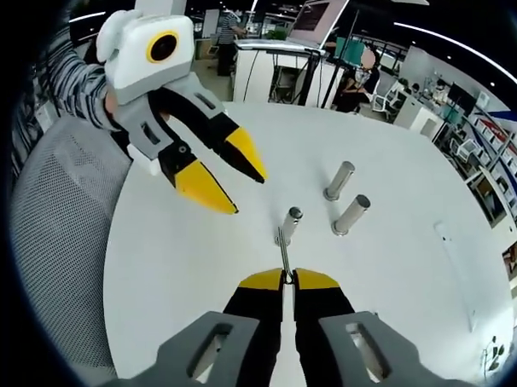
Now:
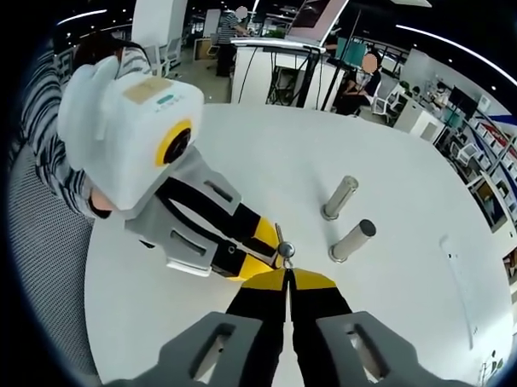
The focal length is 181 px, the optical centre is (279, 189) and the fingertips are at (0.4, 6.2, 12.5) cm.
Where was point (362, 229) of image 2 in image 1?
[358, 201]
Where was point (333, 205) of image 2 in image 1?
[334, 187]
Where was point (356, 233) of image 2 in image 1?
[354, 206]
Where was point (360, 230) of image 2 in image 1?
[357, 202]
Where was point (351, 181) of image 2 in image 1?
[348, 166]
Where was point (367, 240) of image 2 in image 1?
[363, 212]
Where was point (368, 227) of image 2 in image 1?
[364, 200]
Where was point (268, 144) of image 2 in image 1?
[274, 137]
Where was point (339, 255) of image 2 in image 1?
[341, 228]
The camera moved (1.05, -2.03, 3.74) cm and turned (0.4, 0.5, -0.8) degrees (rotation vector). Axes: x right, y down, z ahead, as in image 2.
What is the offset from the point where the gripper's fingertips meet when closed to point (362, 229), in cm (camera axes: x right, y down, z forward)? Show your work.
In image 1: (358, 201)
Lens distortion: too large to triangulate
Depth by eye ≈ 15.0 cm
Right of the camera ≈ 7.6 cm
Down from the camera ≈ 3.6 cm
Offset = (right, down, depth) - fingertips = (7.6, 3.6, 15.0) - (0.4, 6.2, 12.5) = (7.2, -2.6, 2.5) cm
Between the fingers? no
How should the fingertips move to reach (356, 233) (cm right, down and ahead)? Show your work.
In image 1: (354, 206)
Lens distortion: too large to triangulate
Depth by eye ≈ 15.7 cm
Right of the camera ≈ 7.3 cm
Down from the camera ≈ 4.2 cm
Offset = (right, down, depth) - fingertips = (7.3, 4.2, 15.7) - (0.4, 6.2, 12.5) = (6.9, -2.0, 3.2) cm
Between the fingers? no
